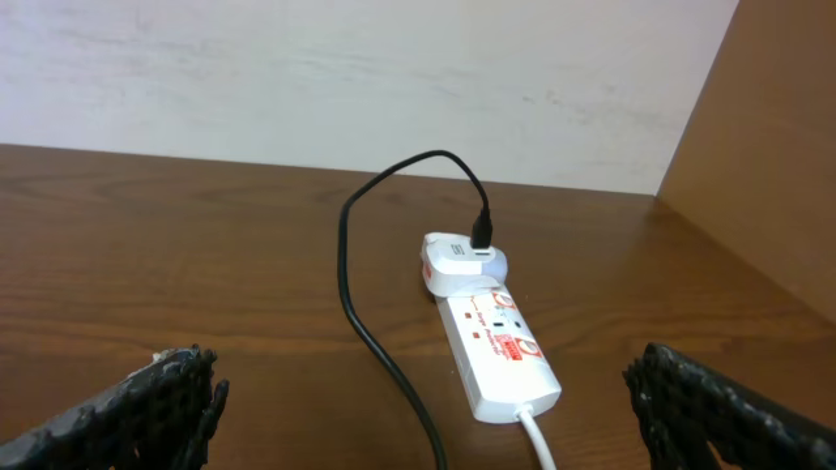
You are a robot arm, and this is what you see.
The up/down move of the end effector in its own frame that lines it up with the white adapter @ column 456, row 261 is 9.7 cm down.
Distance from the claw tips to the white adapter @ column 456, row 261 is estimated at 26.1 cm.
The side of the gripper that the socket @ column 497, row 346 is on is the right.
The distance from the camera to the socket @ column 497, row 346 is 31.2 cm.
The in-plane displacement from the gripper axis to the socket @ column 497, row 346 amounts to 6.0 cm right and 13.5 cm down.
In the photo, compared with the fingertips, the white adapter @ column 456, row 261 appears higher.
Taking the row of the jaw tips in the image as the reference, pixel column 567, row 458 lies below it.
